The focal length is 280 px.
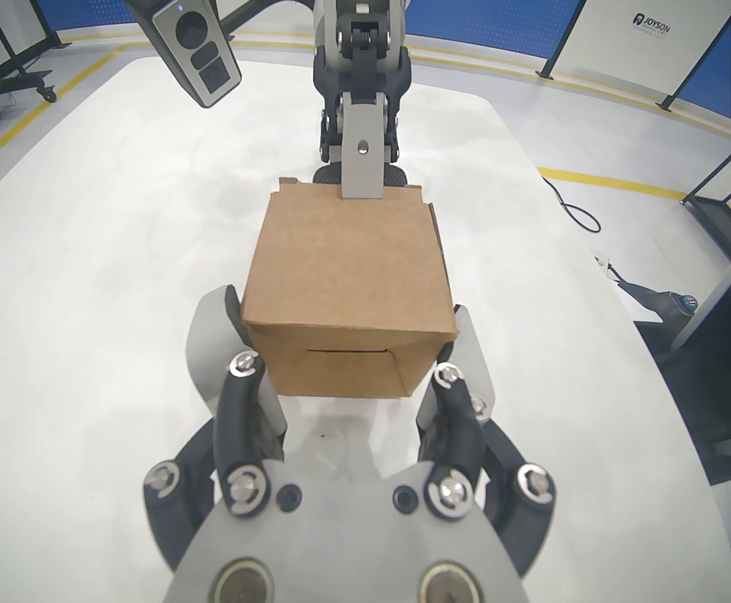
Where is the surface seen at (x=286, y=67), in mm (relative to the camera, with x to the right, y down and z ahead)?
(-101, -386, 421)

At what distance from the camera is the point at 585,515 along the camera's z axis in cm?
14.2

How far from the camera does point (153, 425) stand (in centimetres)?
14.5

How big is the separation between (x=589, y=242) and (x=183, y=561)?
64.94 inches

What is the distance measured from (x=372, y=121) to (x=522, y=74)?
135.82 inches

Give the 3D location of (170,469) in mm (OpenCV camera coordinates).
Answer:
(-48, 44, 70)

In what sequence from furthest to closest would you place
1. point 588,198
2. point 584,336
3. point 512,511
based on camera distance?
point 588,198, point 584,336, point 512,511

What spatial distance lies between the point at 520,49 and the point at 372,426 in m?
3.569

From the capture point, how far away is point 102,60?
1.864m

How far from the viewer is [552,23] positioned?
2.072 meters

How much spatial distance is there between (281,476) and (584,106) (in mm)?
3358

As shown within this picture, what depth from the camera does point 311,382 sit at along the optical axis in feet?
0.469

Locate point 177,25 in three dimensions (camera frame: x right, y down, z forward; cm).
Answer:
(-8.6, -14.0, 12.3)

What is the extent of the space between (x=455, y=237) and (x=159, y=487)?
264mm

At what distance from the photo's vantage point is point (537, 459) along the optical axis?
6.20 inches

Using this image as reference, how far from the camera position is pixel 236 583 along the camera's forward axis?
0.045 meters

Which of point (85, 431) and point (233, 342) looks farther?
point (85, 431)

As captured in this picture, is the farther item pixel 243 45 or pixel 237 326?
pixel 243 45

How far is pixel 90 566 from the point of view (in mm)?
108

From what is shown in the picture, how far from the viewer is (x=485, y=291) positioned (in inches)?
8.83

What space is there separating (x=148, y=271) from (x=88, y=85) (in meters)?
2.576

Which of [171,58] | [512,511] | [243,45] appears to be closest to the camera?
[512,511]

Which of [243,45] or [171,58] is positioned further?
[243,45]
